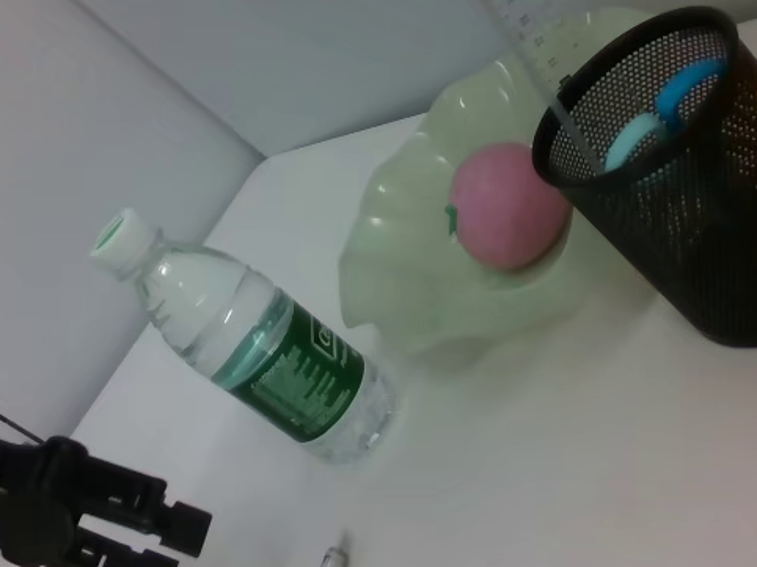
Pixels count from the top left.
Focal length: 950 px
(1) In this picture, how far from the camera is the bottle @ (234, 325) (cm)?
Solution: Around 46.9 cm.
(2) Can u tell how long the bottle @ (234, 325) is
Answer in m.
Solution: About 0.180 m, I think.
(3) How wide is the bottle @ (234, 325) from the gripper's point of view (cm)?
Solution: 5.6 cm, roughly.
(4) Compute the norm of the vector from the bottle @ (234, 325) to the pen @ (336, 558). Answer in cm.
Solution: It comes to 12.1 cm.
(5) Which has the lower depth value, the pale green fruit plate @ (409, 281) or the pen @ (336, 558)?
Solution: The pen is the nearer one.
